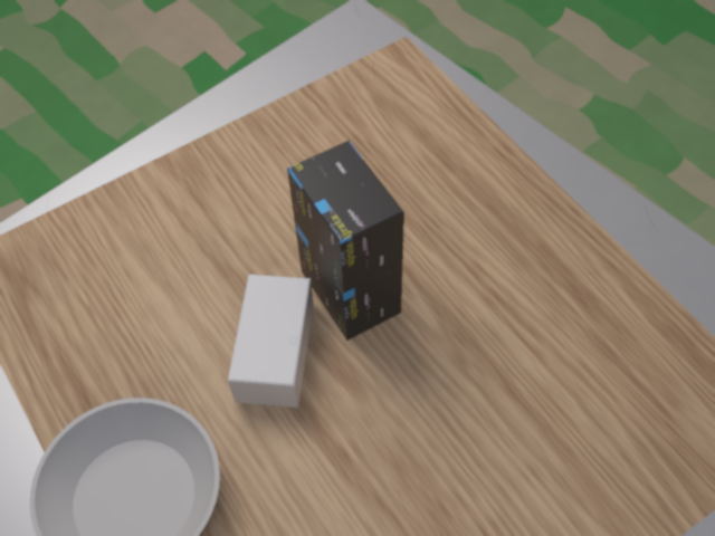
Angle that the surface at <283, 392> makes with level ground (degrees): 90°
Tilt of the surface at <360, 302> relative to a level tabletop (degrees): 90°
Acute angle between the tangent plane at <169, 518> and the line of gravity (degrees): 90°
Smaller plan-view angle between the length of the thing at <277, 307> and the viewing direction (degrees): 8°
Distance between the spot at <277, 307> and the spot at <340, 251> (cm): 7.1 cm
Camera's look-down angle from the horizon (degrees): 57°
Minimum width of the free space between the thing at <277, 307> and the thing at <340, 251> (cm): 0.4 cm
